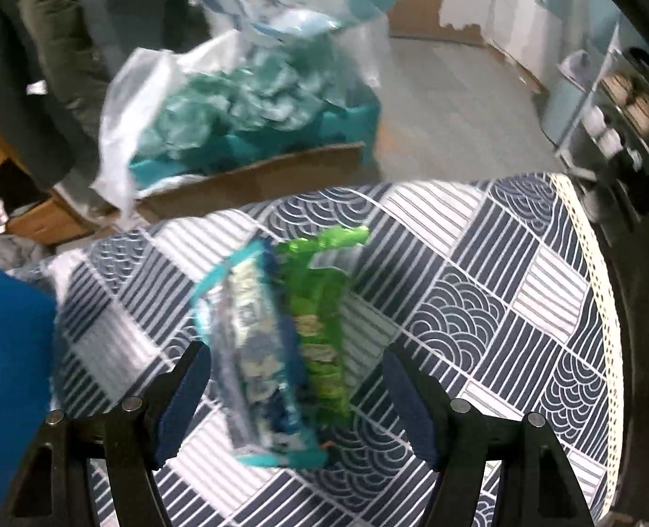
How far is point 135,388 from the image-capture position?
7.79 inches

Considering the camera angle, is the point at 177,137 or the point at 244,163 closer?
the point at 177,137

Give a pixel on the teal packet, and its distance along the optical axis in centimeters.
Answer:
[257,359], 16.2 centimeters

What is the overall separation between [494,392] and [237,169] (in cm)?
37.8

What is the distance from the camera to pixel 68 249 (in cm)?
68.5

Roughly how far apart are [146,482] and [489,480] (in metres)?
0.25

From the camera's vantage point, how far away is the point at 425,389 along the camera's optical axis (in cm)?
8.2

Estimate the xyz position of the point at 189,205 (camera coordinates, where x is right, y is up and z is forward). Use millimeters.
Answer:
(-202, 89, 398)

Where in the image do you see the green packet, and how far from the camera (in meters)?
(322, 317), 0.170 meters

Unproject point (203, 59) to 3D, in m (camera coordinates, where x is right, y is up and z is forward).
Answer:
(-0.174, 0.316, 0.331)

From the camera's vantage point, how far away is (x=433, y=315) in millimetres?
219

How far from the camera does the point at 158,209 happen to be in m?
0.38

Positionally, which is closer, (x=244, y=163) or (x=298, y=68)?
(x=298, y=68)

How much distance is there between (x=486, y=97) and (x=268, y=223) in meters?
1.13

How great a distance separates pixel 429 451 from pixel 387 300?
162 millimetres

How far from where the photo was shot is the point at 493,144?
30.09 inches

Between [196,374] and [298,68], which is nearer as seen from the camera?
[196,374]

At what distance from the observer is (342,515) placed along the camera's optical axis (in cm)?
15.9

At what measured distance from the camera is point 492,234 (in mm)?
224
